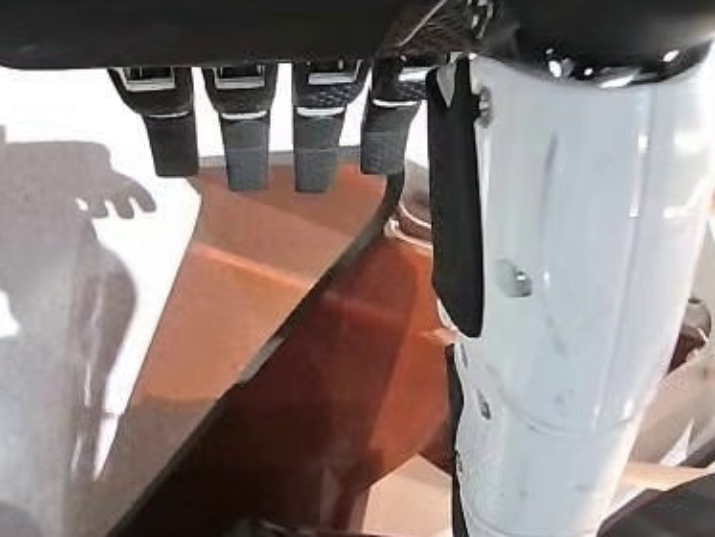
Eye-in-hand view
I'd like the distance from the camera to point (223, 290). A rough figure will do.
51 cm
Given 67 cm, is point (108, 106) nearer the camera than that? Reply YES or NO.
YES
What is the distance between the camera and point (12, 361)? A rough figure will do.
43 cm
Tell me the distance from the viewpoint to point (14, 261). A rough figure will do.
43 cm
Compute the norm of the vector from point (108, 106) to point (14, 261). A rough figure will do.
14 cm
Calculate the distance from point (12, 361) to point (223, 290). A rough figure will do.
17 cm
